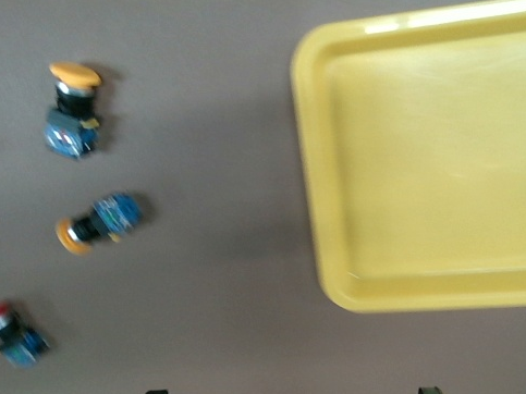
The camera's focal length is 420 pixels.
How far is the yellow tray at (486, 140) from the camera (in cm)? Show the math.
Actual size ≈ 25.9 cm
Edge pixels: (479, 3), (492, 305)
Apparent size = √((492 − 479)² + (305 − 3)²) = 302 px
Depth = focal length × actual size / apparent size = 420 × 25.9 / 302 = 36.0 cm
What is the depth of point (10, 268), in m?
0.50
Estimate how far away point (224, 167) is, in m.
0.41
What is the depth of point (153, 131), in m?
0.41
